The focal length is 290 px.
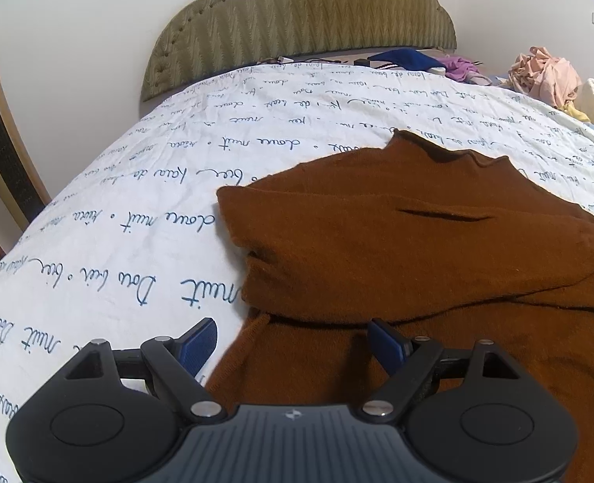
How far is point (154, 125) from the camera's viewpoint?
0.439 meters

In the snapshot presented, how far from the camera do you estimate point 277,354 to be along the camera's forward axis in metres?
0.152

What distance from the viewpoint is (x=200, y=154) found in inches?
11.98

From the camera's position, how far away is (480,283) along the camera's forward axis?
0.553ft

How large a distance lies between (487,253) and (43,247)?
39.4 centimetres

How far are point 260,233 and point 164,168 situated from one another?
0.169 m

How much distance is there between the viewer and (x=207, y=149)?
1.026 ft

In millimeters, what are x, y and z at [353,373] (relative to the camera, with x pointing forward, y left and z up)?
(143, -31, -70)

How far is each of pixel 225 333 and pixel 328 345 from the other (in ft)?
0.204

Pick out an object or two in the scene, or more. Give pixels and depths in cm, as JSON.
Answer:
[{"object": "white bedspread", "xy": [139, 210], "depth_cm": 24.3}, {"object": "rust-brown knit sweater", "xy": [394, 243], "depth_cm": 19.7}, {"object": "olive padded headboard", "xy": [296, 34], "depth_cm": 92.5}]

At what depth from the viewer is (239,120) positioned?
364mm

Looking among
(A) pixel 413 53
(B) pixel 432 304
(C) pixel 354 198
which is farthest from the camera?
(A) pixel 413 53

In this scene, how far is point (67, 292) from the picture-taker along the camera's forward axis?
18.1 centimetres

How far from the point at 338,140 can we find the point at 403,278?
207 millimetres

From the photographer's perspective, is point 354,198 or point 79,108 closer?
point 354,198

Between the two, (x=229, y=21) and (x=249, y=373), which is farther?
(x=229, y=21)

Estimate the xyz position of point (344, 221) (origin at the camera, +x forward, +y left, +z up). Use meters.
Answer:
(0.208, -0.034, 0.015)

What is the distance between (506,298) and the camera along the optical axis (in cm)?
16.7
